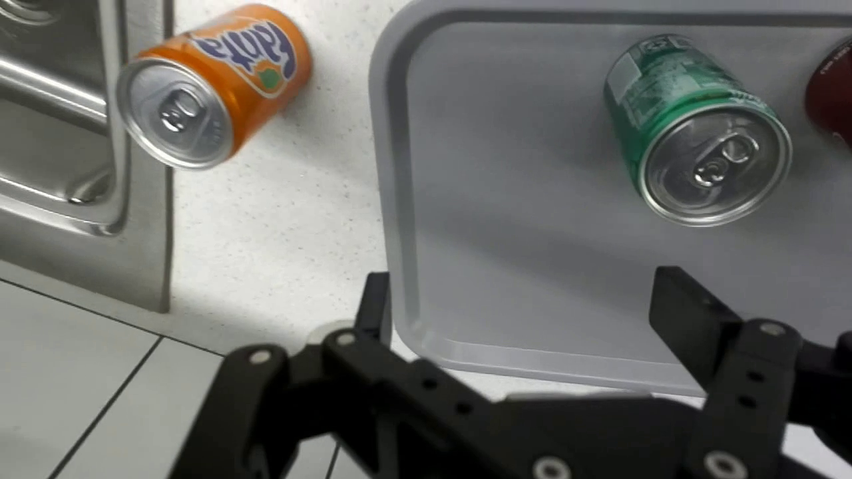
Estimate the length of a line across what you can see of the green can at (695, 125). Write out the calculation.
True span ≈ 5.8 cm
Edge pixels: (639, 192), (735, 78)
Span in the image = √((735 − 639)² + (192 − 78)²) = 149 px
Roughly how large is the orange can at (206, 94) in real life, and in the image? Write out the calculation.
True span ≈ 11.0 cm
Edge pixels: (129, 132), (307, 46)
Span in the image = √((307 − 129)² + (132 − 46)²) = 198 px
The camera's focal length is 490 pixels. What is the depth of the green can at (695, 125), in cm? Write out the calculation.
Depth = focal length × true span ÷ span in the image = 490 × 5.8 ÷ 149 = 19.1 cm
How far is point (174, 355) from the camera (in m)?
0.482
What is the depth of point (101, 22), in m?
0.309
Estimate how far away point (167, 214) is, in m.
0.394
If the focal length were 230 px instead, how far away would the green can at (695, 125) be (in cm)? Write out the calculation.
Depth = focal length × true span ÷ span in the image = 230 × 5.8 ÷ 149 = 9.0 cm
